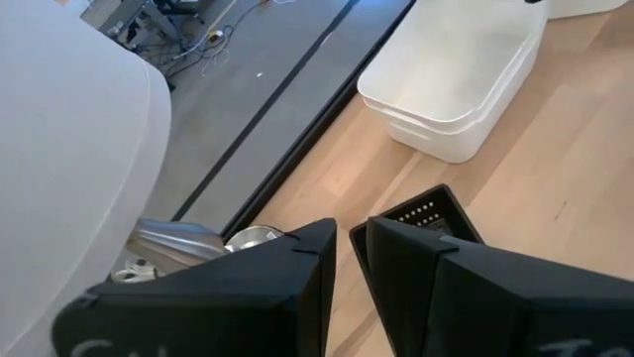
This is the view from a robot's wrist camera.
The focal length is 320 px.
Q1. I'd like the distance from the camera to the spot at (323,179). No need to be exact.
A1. around 18 inches

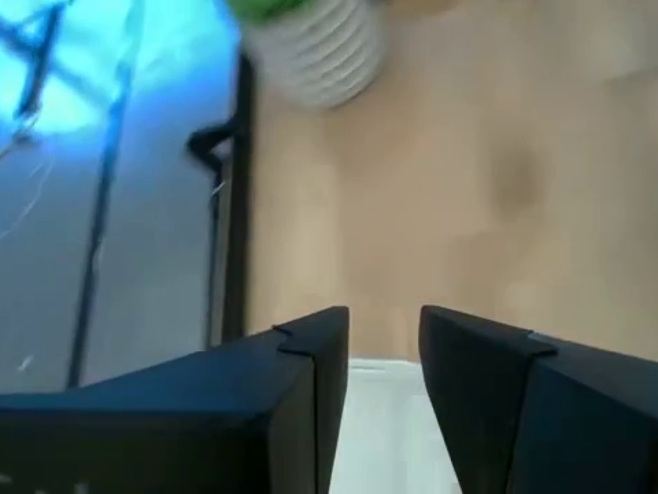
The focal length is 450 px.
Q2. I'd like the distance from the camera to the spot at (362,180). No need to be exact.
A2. around 17 inches

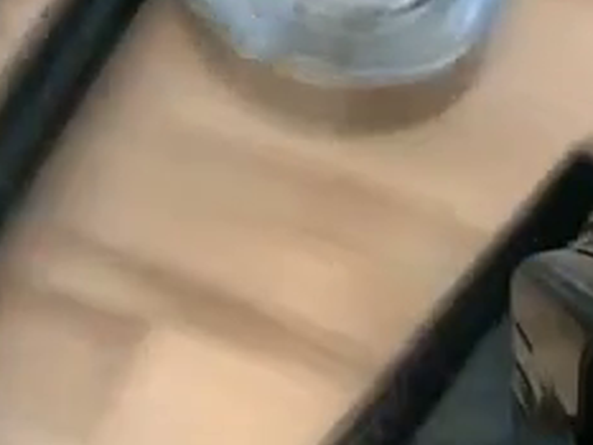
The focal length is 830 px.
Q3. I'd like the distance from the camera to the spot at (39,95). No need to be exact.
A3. around 15 inches

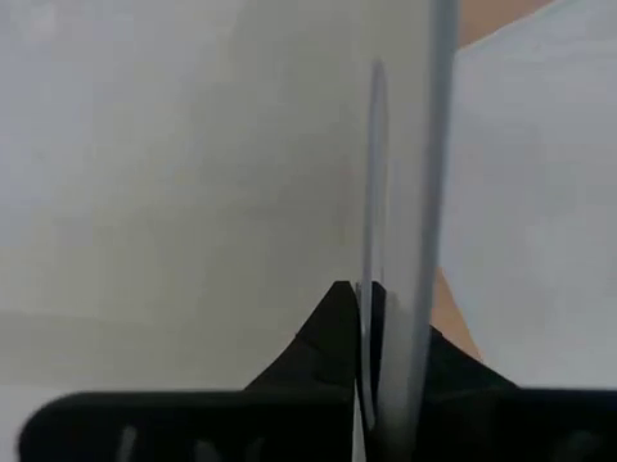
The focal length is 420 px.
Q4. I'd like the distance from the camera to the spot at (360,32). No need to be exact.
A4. around 6 inches

